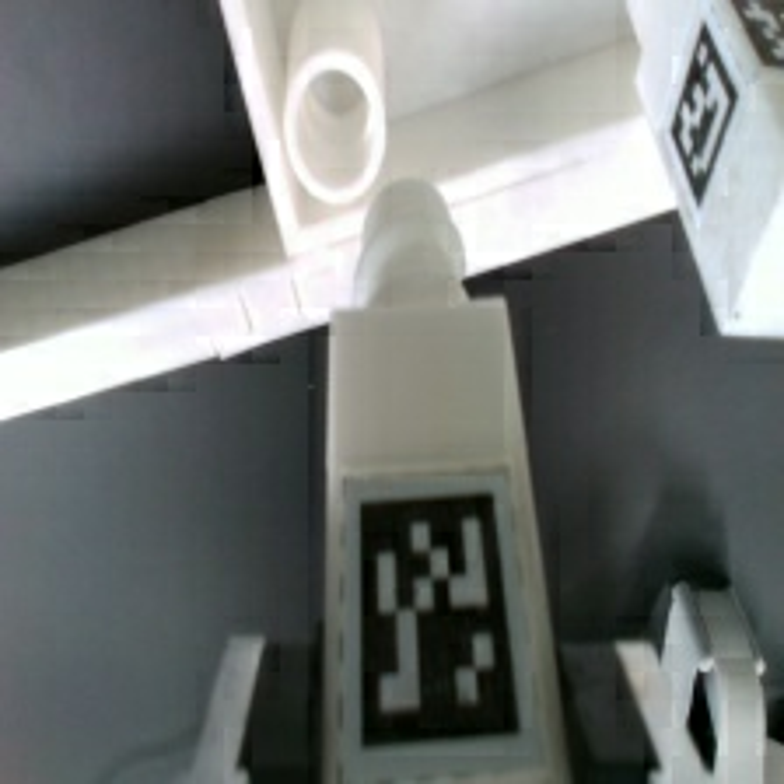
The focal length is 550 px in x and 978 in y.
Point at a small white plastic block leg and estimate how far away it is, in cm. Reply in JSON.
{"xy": [337, 113], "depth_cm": 19.9}
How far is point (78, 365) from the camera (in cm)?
21.5
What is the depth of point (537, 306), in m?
0.26
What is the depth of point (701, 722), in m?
0.39
